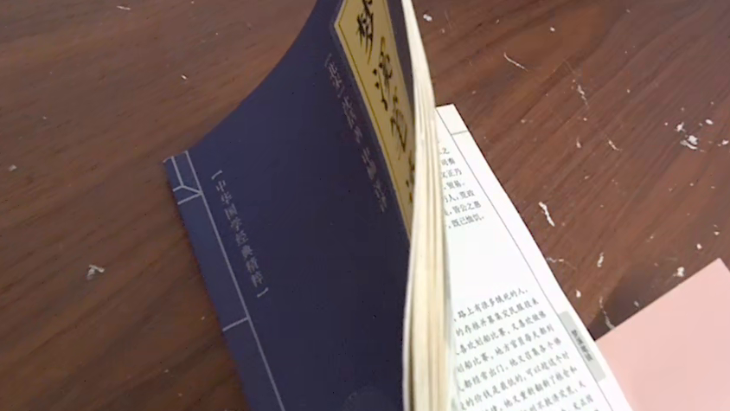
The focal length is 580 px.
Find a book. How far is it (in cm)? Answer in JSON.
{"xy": [417, 296], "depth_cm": 9.6}
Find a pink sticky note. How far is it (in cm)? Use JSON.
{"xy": [700, 357], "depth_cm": 24.9}
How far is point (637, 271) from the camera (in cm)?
26.1
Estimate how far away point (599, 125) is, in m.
0.30
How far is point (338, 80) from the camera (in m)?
0.16
